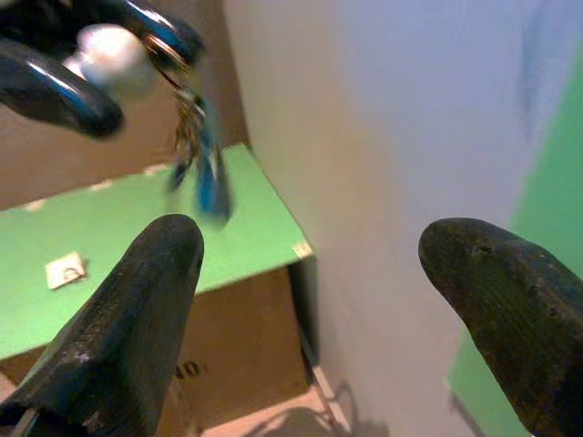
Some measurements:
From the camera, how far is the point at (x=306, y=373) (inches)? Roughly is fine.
Close to 32 inches.
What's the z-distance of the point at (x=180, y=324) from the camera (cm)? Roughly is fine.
Looks like 8 centimetres.
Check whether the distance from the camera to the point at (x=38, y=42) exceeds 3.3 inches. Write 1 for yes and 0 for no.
1
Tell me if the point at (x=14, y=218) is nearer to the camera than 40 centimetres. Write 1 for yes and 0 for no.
0
